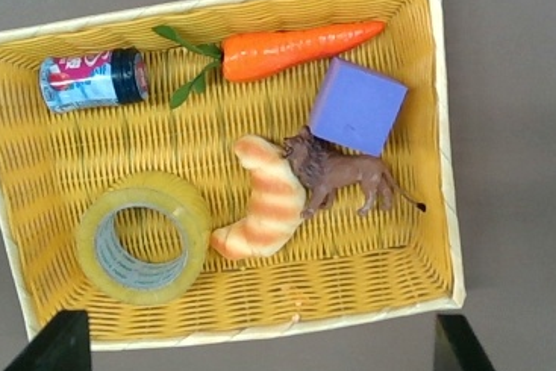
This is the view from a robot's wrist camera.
- To tow the tape closer to the centre of the photo, which side of it should the rope be tied to, left or right?
= right
- After a horizontal flip of the picture, would the tape sit further to the right or left than the striped croissant toy?
= right
- If y grows downward from the top of the photo, does the striped croissant toy have a smaller y than the tape?
= yes
- If the picture were mirrored top-to-bottom, would the striped croissant toy then sit nearer the bottom edge than the tape?
= yes
